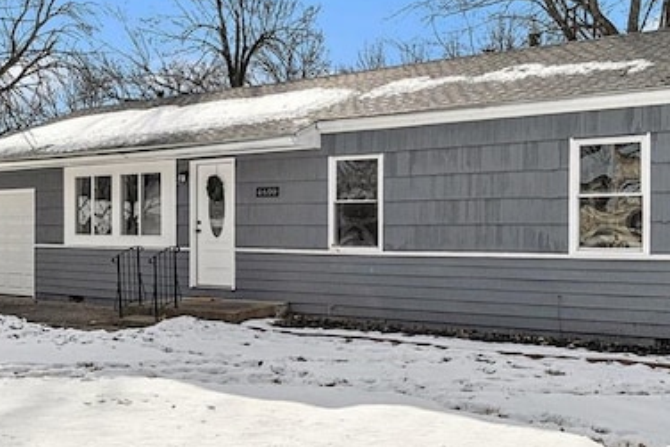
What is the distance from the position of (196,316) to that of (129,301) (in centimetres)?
237

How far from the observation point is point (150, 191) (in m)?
12.1

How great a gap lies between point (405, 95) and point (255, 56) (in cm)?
1731

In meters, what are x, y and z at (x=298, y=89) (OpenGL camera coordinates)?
(-0.61, 2.26, -13.04)

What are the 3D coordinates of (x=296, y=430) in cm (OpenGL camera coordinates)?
(-24, -133, -491)

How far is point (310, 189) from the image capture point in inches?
409

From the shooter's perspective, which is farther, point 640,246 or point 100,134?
point 100,134

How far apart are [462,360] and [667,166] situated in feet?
9.59

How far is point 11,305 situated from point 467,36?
17289 mm

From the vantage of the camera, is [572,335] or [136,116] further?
[136,116]

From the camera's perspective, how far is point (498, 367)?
701 centimetres

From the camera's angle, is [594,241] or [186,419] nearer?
[186,419]

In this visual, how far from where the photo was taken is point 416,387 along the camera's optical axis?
625 cm

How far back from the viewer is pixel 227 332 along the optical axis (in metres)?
9.16

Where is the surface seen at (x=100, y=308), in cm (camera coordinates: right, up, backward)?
(-359, -132, -1189)

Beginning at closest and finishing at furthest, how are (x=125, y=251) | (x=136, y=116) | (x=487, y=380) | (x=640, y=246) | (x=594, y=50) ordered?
1. (x=487, y=380)
2. (x=640, y=246)
3. (x=594, y=50)
4. (x=125, y=251)
5. (x=136, y=116)

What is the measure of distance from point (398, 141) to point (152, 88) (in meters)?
19.8

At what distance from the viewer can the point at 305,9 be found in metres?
26.6

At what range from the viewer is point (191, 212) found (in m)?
11.5

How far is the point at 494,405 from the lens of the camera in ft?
18.4

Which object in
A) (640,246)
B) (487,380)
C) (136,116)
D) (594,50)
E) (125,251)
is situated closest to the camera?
(487,380)

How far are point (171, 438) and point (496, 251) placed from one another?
518 centimetres

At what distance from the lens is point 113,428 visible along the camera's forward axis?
495 cm
